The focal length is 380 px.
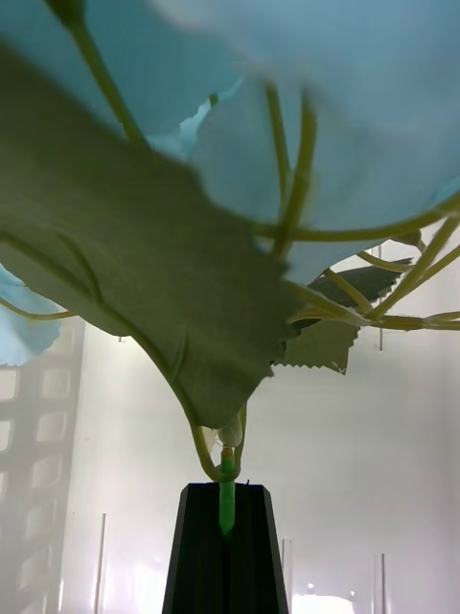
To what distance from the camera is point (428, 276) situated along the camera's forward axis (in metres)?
0.208

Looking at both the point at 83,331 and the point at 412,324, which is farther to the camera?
the point at 83,331

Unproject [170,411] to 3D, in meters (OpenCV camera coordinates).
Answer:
(-0.035, 0.063, 0.229)

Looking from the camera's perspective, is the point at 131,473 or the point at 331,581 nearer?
the point at 331,581

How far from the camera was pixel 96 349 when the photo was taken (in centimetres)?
24.6

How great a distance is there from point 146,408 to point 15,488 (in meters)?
0.081

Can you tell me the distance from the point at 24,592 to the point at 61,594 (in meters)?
0.026

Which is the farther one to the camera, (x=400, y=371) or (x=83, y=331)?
(x=83, y=331)

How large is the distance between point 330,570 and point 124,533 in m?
0.120

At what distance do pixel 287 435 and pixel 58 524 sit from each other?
0.147 m

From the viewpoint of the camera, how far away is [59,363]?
234 millimetres

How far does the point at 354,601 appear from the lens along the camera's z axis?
0.194 metres

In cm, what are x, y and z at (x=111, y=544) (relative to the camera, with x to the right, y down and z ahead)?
(-7.0, 14.3, 22.4)

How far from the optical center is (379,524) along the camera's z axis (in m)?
0.198

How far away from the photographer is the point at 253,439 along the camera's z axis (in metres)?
0.218

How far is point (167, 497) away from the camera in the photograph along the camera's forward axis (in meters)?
0.222

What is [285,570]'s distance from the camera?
0.665 feet

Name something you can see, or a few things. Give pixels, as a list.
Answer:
- blue flower (315,125)
